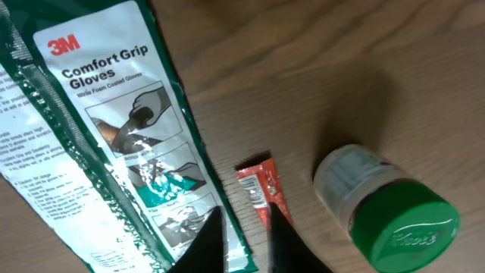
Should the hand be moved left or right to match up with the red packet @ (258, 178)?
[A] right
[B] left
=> A
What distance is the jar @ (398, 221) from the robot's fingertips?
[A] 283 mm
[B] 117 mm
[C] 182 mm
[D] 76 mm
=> B
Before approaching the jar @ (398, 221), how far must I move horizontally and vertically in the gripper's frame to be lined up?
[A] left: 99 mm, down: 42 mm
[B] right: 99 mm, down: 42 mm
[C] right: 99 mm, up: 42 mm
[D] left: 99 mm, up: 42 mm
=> B
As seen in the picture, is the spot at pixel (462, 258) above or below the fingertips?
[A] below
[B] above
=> A
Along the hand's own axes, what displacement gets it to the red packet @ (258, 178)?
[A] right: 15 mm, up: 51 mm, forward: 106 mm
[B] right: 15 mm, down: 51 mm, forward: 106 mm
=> B
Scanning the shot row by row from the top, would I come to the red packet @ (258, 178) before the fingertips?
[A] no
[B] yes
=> B
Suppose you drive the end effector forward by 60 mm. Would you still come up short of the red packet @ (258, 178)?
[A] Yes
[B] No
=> A
